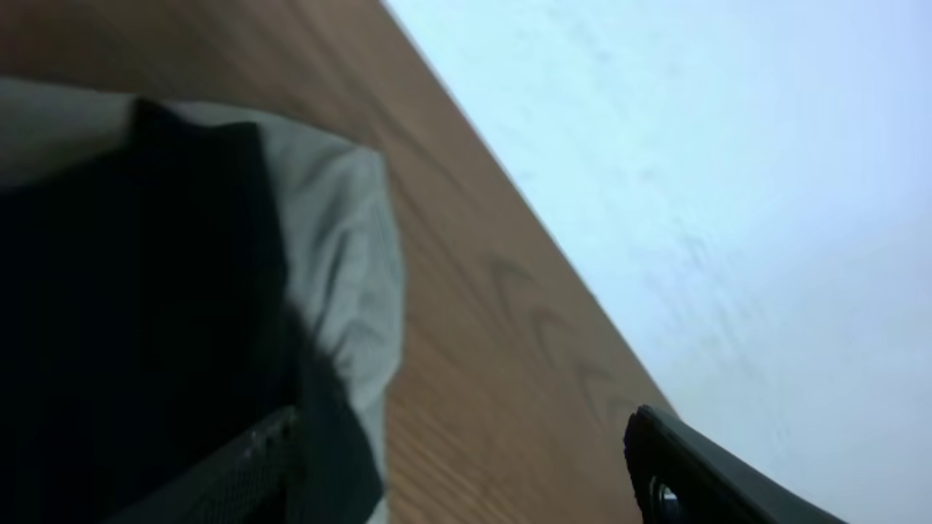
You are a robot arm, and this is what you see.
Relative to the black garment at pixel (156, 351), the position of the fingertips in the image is lower.
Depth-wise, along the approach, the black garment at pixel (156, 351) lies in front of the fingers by 7.6 centimetres.
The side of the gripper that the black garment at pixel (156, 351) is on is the left.
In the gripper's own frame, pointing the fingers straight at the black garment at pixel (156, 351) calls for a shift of 12.1 centimetres to the left and 3.8 centimetres down.
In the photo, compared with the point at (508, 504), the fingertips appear higher.
